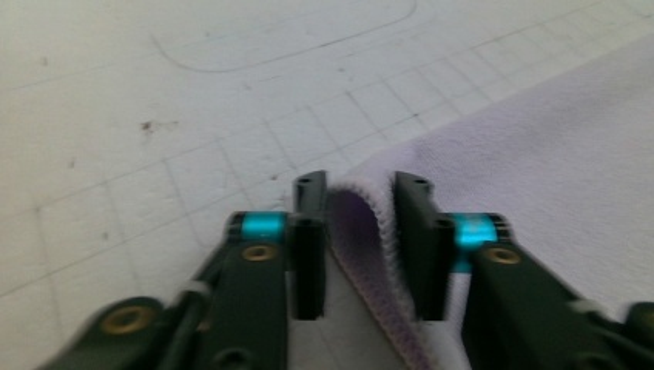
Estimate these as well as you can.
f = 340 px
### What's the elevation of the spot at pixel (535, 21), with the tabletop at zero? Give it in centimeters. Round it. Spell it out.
Zero centimetres

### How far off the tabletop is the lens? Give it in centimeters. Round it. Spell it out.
Ten centimetres

